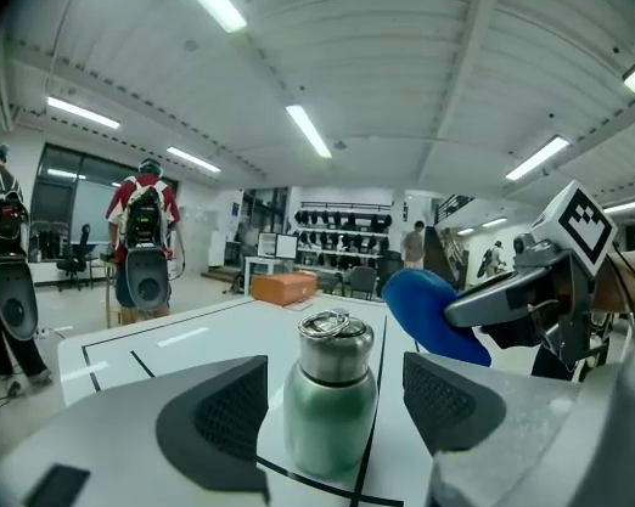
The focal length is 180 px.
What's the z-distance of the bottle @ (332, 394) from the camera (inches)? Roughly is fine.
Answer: 4 inches.
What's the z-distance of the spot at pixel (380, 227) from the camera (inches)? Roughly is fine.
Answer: 133 inches.
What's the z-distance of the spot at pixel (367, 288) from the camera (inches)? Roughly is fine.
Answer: 117 inches.
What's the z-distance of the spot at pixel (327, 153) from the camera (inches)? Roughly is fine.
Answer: 107 inches.
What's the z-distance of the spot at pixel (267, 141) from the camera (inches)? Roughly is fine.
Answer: 123 inches.
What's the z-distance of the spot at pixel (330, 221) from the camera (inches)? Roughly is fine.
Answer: 145 inches.
